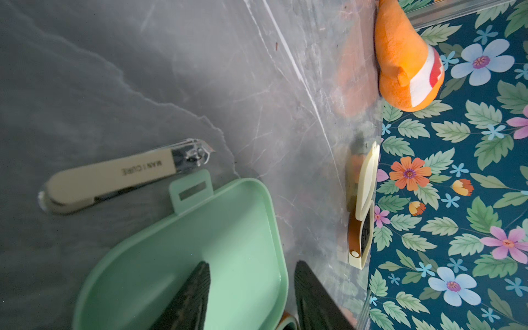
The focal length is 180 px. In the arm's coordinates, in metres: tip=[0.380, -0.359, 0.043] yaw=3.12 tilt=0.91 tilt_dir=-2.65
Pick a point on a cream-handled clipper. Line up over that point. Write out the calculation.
Cream-handled clipper: at (79, 187)
Where the gripper would land: (224, 253)
Gap right in the image ≈ -0.062 m
Gap up in the image ≈ 0.047 m
Image right, in the arm's axes = (cos(yaw), sin(yaw)) = (cos(3.12), sin(3.12)) = (-1.000, 0.022)
Image up, in the arm's axes = (-sin(yaw), cos(yaw)) = (-0.022, -1.000)
Move = gap right × image right + gap up × image up = -0.062 × (-1.000, 0.022) + 0.047 × (-0.022, -1.000) = (0.061, -0.048) m
Goal = tip + move = (0.380, -0.359) + (0.061, -0.048) = (0.441, -0.407) m
Distance to move = √(0.061² + (-0.048)²) = 0.078 m
Lined up already (within 0.02 m)? 0.078 ≥ 0.02, so no
